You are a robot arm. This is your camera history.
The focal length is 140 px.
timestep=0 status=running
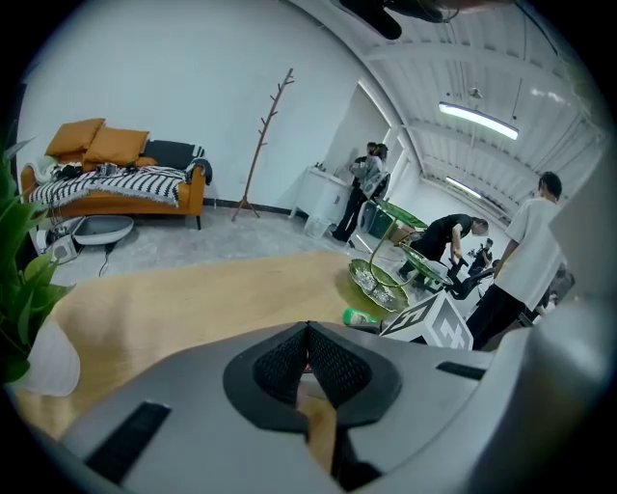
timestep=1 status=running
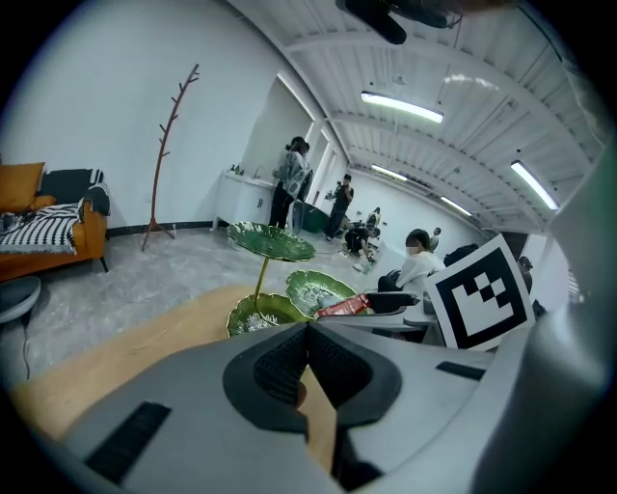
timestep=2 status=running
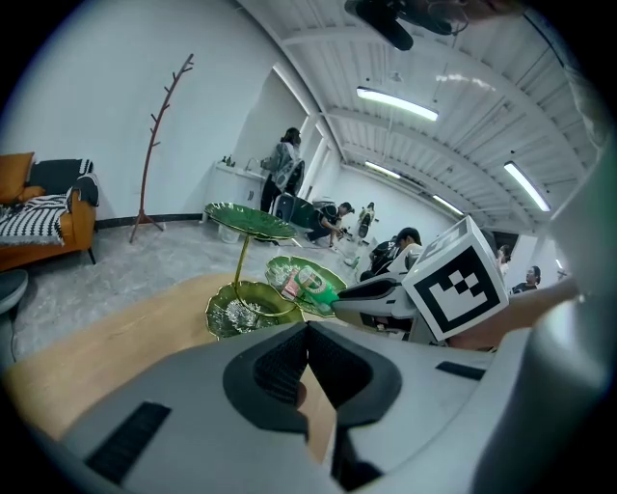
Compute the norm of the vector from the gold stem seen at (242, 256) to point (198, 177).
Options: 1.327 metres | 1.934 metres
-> 1.934 metres
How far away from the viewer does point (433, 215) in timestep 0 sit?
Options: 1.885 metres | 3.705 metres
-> 3.705 metres
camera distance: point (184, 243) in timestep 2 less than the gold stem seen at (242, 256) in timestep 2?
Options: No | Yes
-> No
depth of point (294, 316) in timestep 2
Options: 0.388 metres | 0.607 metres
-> 0.388 metres
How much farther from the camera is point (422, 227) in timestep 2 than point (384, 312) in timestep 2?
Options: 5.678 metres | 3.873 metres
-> 3.873 metres
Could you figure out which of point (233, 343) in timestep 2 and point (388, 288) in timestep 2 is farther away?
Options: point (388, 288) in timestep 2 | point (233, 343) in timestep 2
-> point (388, 288) in timestep 2
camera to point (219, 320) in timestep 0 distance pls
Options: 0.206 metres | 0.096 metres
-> 0.206 metres
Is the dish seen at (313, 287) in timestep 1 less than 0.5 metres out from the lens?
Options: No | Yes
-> Yes
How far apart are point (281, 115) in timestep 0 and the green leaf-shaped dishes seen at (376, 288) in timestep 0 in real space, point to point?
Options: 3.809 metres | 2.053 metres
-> 2.053 metres
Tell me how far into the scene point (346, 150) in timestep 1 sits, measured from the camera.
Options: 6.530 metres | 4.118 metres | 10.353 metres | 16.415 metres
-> 4.118 metres
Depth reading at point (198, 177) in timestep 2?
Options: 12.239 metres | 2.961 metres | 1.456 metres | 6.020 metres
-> 1.456 metres
